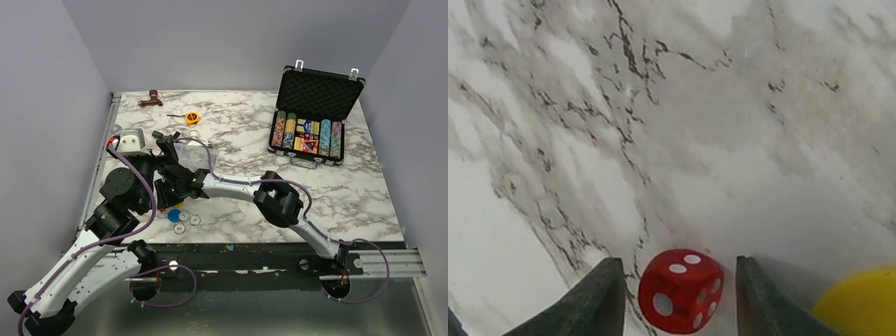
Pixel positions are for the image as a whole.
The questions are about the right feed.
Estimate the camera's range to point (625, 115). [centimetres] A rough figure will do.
I'd estimate 16 centimetres.
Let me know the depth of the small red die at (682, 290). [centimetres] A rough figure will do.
I'd estimate 14 centimetres.
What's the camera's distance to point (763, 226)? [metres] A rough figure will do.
Its depth is about 0.15 metres.
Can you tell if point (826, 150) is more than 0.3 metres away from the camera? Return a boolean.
False
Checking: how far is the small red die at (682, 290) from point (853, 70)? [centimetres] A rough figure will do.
Roughly 7 centimetres.
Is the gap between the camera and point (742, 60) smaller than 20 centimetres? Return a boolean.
True
